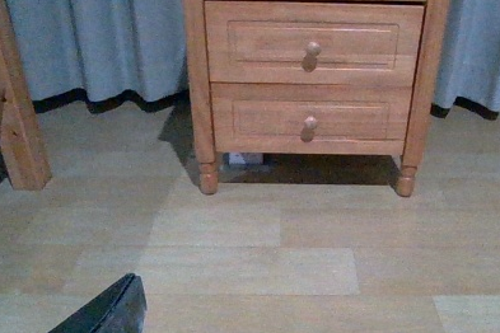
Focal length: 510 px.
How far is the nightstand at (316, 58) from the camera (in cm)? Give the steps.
Physical span ≈ 43.7 cm
Edges: (187, 56), (438, 60)
Span in pixels = √((438 - 187)² + (60 - 56)²) = 251 px
Depth = focal length · physical span / span in pixels = 510 · 43.7 / 251 = 88.8 cm
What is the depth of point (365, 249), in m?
0.94
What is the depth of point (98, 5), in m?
1.16
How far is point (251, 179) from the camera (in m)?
1.14
